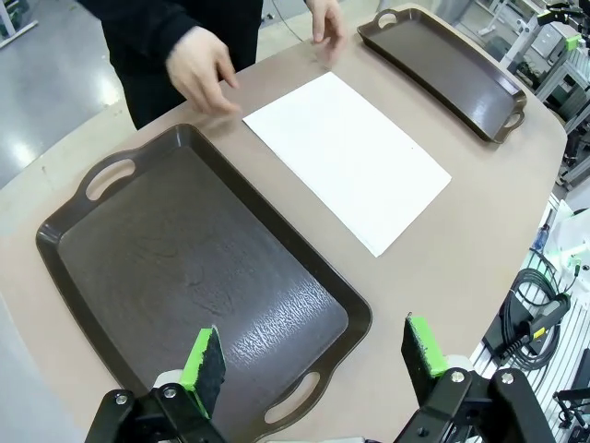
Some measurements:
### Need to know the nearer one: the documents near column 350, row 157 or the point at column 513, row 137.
the documents near column 350, row 157

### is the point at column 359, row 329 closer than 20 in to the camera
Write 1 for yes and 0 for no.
1

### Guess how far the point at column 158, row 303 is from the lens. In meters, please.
approx. 0.382 m

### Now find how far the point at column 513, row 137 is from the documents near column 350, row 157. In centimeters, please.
approx. 42.5 cm

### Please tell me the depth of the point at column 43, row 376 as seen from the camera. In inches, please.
approx. 12.4 in

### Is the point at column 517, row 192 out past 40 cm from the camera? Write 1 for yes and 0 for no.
1

